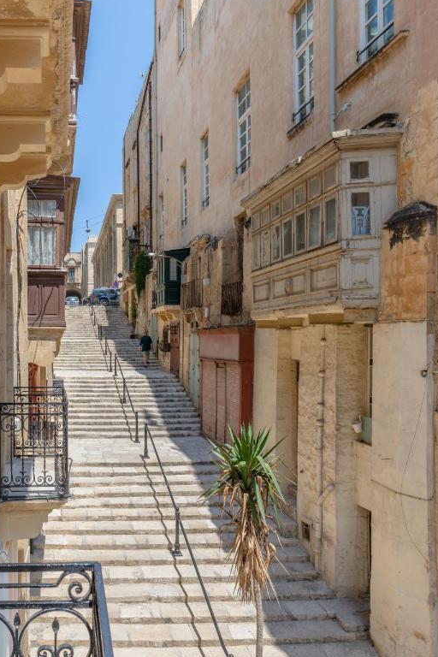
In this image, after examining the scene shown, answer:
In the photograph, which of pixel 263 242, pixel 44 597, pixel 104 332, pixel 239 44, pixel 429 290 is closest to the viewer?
pixel 429 290

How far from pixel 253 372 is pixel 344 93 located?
22.9ft

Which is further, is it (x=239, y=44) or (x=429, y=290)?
(x=239, y=44)

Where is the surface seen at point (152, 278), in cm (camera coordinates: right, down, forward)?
(-298, -225, 2961)

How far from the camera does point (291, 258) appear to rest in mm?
11666

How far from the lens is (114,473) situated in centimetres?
1504

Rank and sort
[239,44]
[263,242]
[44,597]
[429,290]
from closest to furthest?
[429,290] → [44,597] → [263,242] → [239,44]

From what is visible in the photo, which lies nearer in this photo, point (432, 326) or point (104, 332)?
point (432, 326)

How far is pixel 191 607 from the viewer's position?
34.2 ft

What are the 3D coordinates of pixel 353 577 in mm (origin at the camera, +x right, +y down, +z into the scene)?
(2283, 4226, 11062)

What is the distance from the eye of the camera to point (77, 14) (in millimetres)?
14698

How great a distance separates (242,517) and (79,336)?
78.3 ft

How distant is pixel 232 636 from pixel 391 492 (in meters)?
3.20

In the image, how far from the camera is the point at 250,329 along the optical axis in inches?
618

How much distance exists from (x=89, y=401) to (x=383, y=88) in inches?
539

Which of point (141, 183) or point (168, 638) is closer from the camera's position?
point (168, 638)

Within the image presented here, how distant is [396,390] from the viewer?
919 centimetres

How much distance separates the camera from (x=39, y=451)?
1053 cm

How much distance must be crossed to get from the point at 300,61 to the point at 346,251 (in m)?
6.08

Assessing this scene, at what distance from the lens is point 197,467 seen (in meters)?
16.0

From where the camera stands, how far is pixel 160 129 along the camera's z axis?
29.9 m

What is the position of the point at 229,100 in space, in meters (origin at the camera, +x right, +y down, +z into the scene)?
(0.30, -6.43, 18.65)

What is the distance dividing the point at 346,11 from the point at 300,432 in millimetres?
7632
